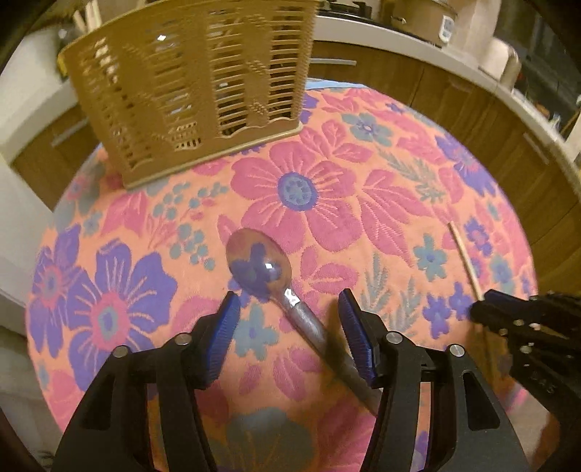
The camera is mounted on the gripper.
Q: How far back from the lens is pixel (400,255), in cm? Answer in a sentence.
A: Pixel (400,255) lies at roughly 14.8 centimetres from the camera.
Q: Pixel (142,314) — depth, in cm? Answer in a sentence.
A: Pixel (142,314) has a depth from the camera of 11.5 centimetres.
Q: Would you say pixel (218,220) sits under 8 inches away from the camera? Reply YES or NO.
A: YES.
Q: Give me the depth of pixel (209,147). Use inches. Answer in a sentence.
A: The distance between the lens and pixel (209,147) is 6.7 inches.
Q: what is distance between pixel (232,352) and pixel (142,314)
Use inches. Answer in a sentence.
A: Pixel (232,352) and pixel (142,314) are 2.6 inches apart.
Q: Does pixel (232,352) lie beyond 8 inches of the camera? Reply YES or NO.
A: NO.
